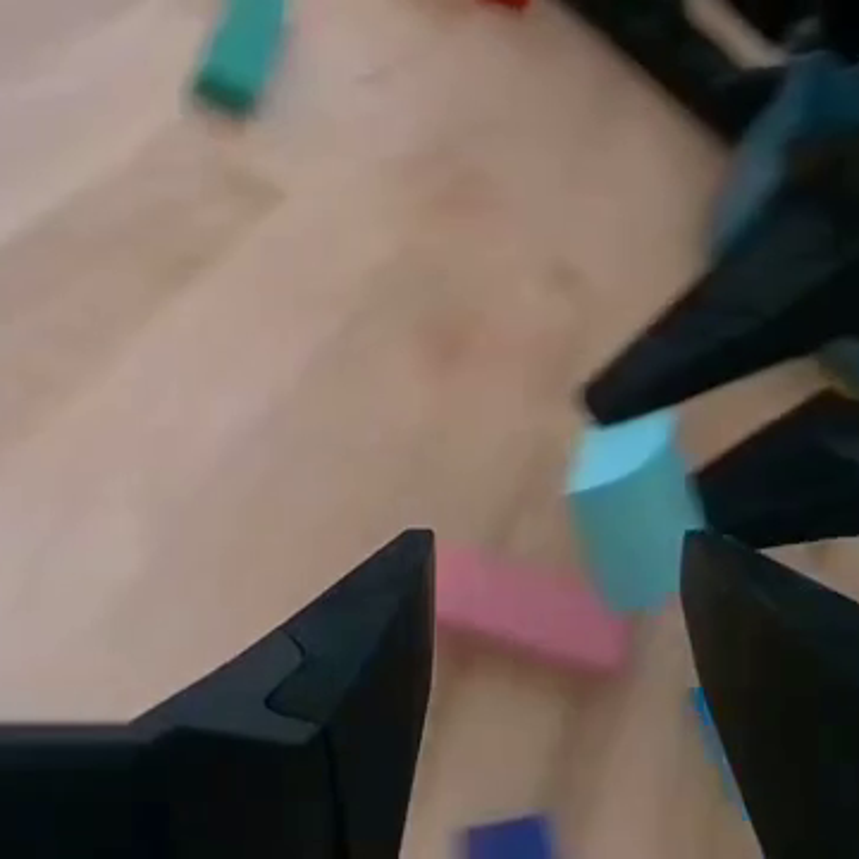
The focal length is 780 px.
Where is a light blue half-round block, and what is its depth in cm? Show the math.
Pixel: (635, 509)
Endpoints: (611, 424), (661, 604)
Apparent size = √((661 − 611)² + (604 − 424)²) = 187 px
Physical size ≈ 3.5 cm
Distance = focal length × physical size ÷ apparent size = 780 × 3.5 ÷ 187 = 14.6 cm
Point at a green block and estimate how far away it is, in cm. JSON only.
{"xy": [239, 63], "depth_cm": 30.6}
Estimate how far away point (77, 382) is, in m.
0.231
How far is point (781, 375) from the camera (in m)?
0.423
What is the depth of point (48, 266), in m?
0.243
